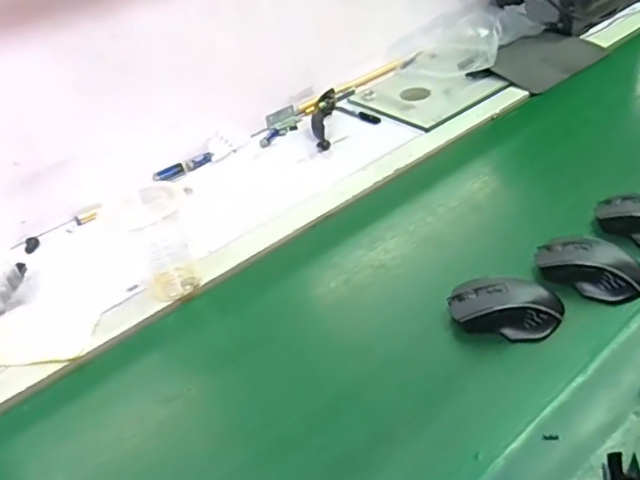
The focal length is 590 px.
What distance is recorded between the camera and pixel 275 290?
2.450 feet

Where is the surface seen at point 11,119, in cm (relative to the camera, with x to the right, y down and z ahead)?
(-41.9, -16.4, 83.1)

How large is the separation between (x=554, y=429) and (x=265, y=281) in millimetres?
389

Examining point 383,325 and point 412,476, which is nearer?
point 412,476

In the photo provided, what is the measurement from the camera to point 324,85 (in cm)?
106.9

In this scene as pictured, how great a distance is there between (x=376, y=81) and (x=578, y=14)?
424mm

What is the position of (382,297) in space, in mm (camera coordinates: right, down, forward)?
(74, 68, 690)

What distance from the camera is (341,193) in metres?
0.86

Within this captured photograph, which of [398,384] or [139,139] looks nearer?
[398,384]

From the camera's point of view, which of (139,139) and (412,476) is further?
(139,139)

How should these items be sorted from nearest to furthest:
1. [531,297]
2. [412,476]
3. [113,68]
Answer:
[412,476]
[531,297]
[113,68]

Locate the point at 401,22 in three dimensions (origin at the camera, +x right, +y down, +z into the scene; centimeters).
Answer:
(16.1, -42.7, 114.7)

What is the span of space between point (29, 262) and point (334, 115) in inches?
21.48

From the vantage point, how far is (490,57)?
106.5 cm

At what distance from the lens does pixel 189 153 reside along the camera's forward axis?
0.98 metres

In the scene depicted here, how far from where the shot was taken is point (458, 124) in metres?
0.95

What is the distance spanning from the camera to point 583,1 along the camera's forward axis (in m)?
1.15

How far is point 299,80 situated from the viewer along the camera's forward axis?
1044mm

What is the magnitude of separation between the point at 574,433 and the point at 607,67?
0.82 meters

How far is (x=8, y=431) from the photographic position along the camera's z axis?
63.3cm

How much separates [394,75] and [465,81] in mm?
158

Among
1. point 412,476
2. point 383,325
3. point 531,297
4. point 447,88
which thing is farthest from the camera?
point 447,88

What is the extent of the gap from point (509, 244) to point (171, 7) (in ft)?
1.89
